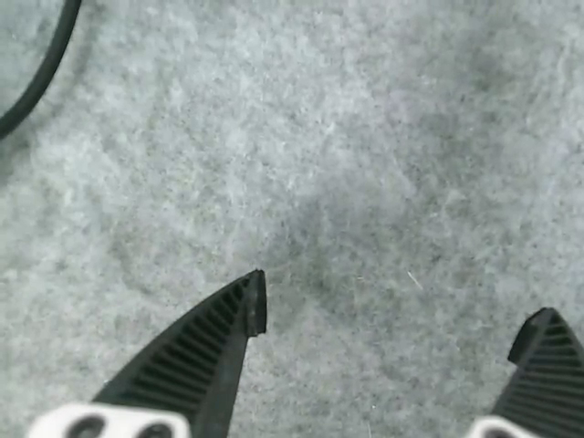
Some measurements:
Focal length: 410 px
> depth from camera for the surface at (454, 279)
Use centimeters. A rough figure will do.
Around 14 centimeters.
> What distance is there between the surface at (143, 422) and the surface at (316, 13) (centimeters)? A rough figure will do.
Roughly 12 centimeters in a straight line.
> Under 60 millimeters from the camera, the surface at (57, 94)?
no
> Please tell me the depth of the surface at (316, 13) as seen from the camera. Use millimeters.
It's roughly 131 millimeters from the lens.
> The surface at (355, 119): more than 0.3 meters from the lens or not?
no
